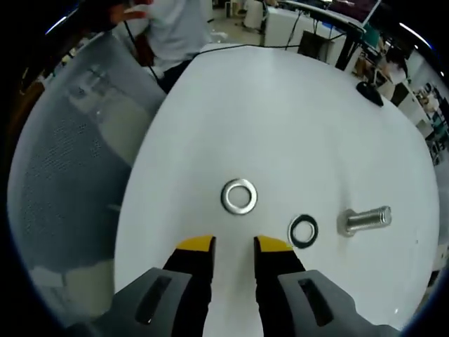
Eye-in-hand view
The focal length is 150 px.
> Teleop here, how wide is the silver washer seen at 237,182 so I can set the jaws, in m?
0.03
> How far is the large bolt seen at 351,221 to the small washer seen at 304,217, in m?
0.06
